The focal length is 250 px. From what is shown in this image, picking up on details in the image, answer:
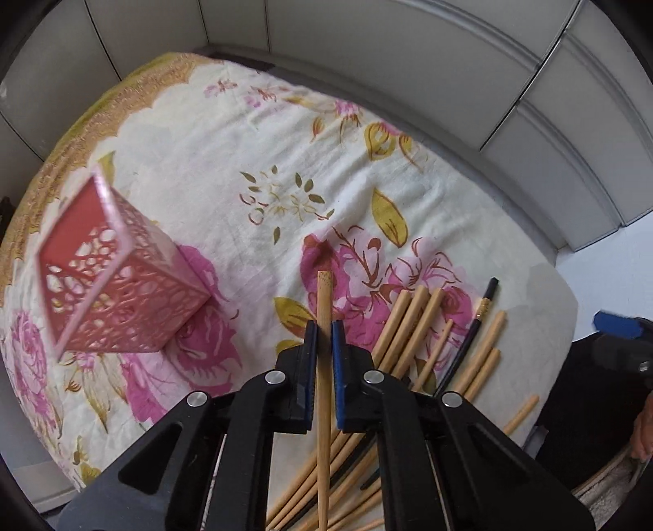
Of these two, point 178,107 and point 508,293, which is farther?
point 178,107

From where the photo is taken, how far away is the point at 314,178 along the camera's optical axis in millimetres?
199

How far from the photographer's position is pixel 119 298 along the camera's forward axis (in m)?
0.086

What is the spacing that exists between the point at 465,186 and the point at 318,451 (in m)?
0.245

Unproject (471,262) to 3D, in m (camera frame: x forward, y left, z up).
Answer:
(0.184, -0.119, 0.004)

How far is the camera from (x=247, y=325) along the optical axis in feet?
0.542

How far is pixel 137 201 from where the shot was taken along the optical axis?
0.188 meters

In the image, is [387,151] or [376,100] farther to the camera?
[376,100]

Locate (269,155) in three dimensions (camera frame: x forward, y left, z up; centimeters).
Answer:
(20.5, 5.1, 10.0)

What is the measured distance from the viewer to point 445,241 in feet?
0.612

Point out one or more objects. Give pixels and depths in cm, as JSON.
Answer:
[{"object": "floral cloth", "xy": [229, 204], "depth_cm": 19.0}, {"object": "black pencil-like stick", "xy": [469, 339], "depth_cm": 16.4}, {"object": "pink lattice holder", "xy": [109, 281], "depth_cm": 7.3}, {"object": "bamboo chopstick", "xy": [324, 297], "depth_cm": 12.4}]

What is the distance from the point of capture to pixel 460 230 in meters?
0.190

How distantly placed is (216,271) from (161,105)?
0.843 ft

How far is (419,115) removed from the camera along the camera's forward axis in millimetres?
557

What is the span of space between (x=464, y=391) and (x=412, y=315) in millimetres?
77

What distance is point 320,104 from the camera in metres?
0.226

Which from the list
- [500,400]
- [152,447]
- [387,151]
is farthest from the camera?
[387,151]

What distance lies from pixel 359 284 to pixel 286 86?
0.246 meters
